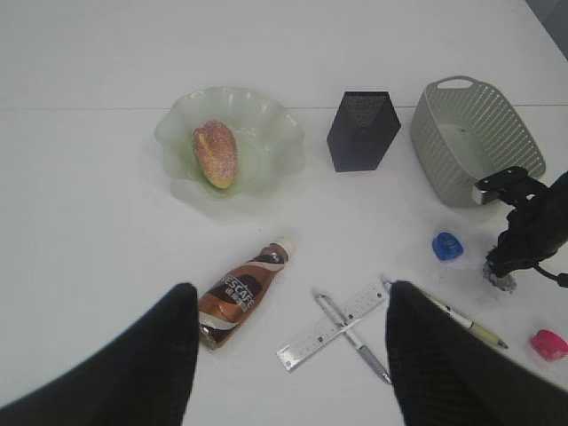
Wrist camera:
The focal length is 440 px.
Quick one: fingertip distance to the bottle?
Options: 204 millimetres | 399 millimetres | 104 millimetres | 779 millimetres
399 millimetres
